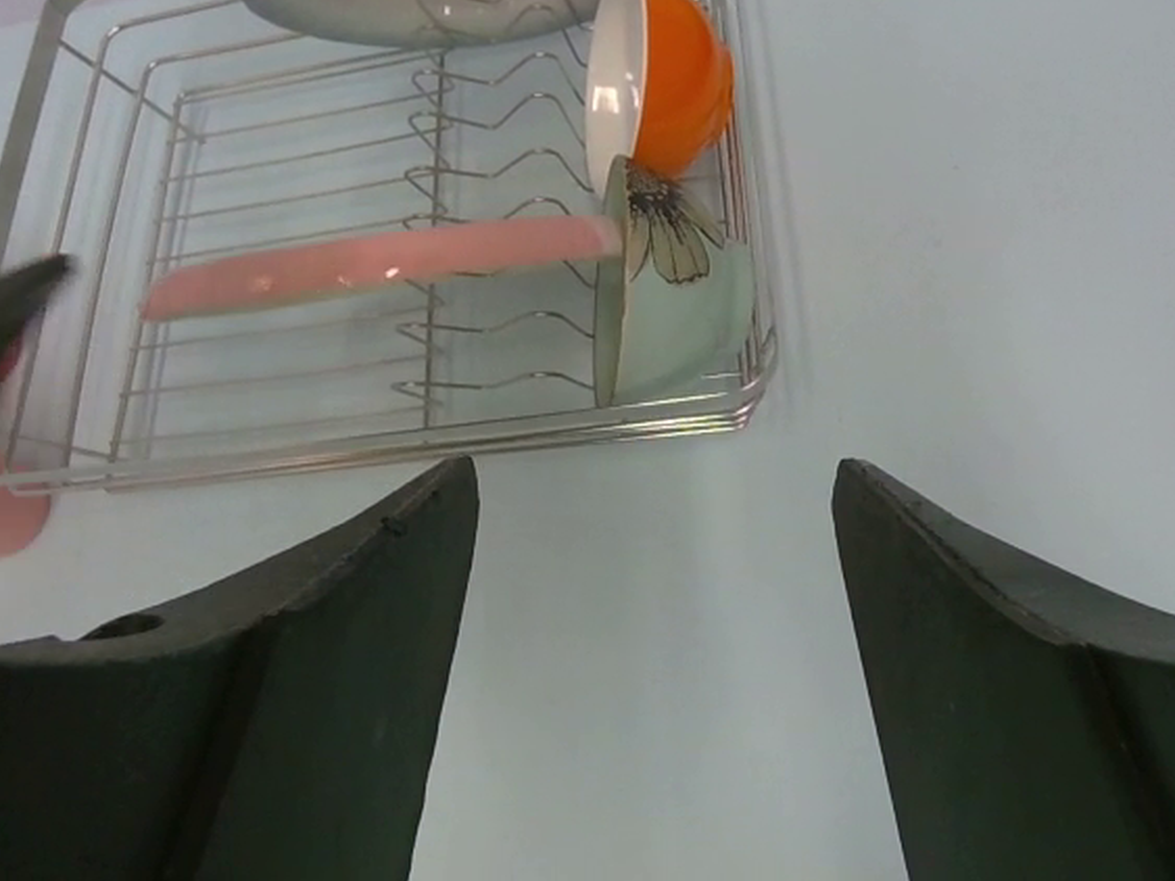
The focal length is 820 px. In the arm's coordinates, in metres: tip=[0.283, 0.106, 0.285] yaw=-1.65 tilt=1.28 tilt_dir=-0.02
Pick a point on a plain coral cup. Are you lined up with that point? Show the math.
Plain coral cup: at (658, 69)
Where the gripper would land, going straight down: (771, 628)
Offset right in the picture ≈ -0.027 m
Offset up in the picture ≈ 0.227 m
Picture right, in the arm's axes = (cos(yaw), sin(yaw)) = (cos(-1.65), sin(-1.65)) = (-0.079, -0.997)
Picture up, in the arm's axes = (-sin(yaw), cos(yaw)) = (0.997, -0.079)
Move = offset right × picture right + offset up × picture up = -0.027 × (-0.079, -0.997) + 0.227 × (0.997, -0.079) = (0.228, 0.009) m
Target = tip + move = (0.283, 0.106) + (0.228, 0.009) = (0.511, 0.115) m
Length of the move = √(0.228² + 0.009²) = 0.228 m
Lined up (within 0.02 m)? 0.228 ≥ 0.02, so no
